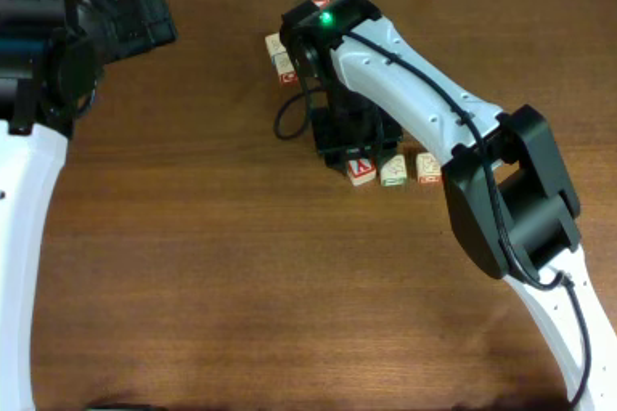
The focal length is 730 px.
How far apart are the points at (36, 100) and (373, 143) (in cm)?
46.4
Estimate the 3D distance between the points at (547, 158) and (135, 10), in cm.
35.2
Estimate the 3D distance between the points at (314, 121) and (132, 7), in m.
0.30
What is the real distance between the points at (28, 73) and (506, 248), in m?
0.37
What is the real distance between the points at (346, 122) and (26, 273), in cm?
42.9
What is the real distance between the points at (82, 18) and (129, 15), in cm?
8.7
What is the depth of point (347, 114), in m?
0.79
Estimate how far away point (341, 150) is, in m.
0.83
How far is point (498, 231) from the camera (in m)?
0.57
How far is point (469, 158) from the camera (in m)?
0.56
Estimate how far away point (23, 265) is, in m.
0.42
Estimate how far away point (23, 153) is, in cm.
41.2
